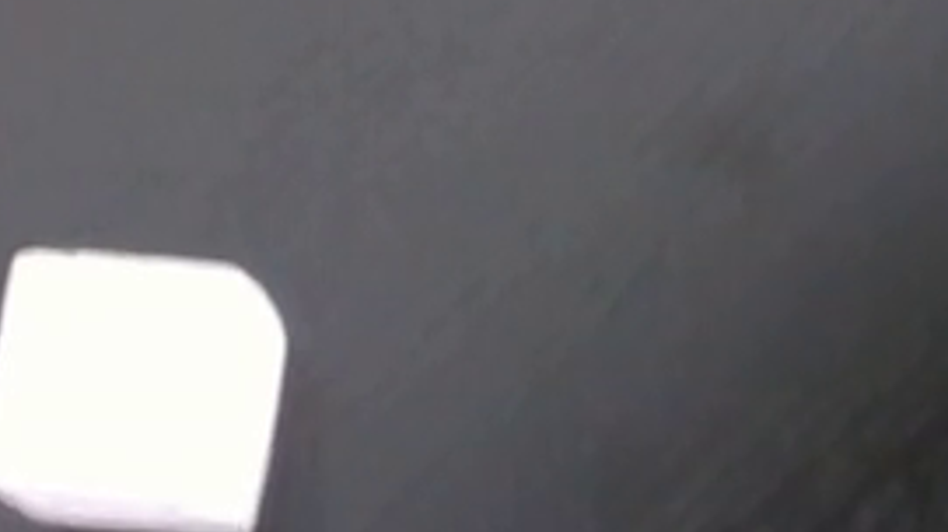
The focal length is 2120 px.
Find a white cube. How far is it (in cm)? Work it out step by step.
Pixel: (134, 397)
Edges: (115, 529), (149, 258)
Apparent size = sqrt((149 - 115)^2 + (529 - 258)^2) = 273 px
True size ≈ 4.1 cm
Depth = focal length * true size / apparent size = 2120 * 4.1 / 273 = 31.8 cm
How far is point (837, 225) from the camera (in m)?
0.328
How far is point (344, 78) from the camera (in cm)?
35.4
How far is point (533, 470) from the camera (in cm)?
32.2
